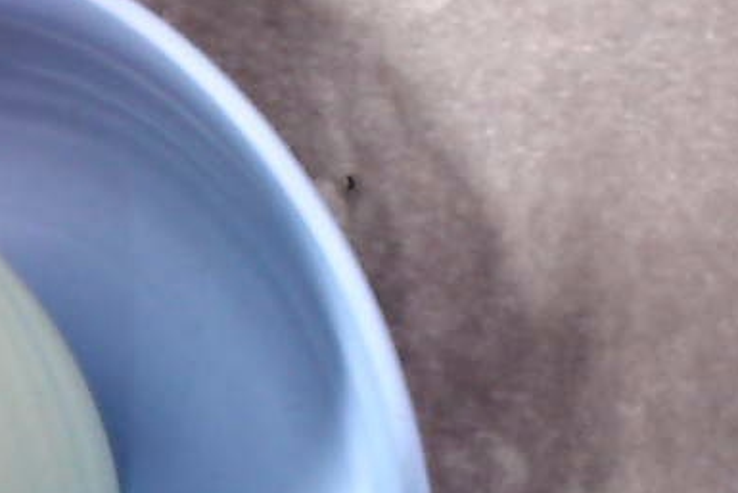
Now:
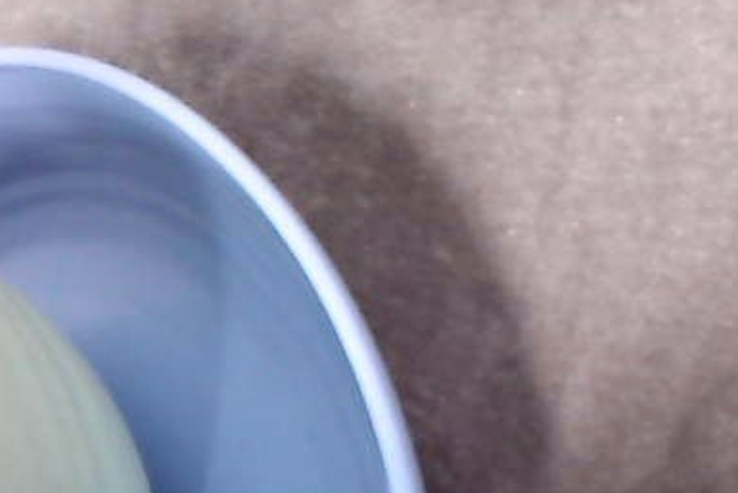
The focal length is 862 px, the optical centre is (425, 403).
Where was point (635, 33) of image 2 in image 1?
out of view
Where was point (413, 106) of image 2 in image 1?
out of view
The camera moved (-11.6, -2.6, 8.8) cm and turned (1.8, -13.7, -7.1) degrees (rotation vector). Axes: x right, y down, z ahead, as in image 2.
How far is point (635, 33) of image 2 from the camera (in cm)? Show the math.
In image 1: out of view, so can't triangulate
Depth ≈ 12.4 cm
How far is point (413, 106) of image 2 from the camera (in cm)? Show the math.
In image 1: out of view, so can't triangulate
Depth ≈ 14.3 cm
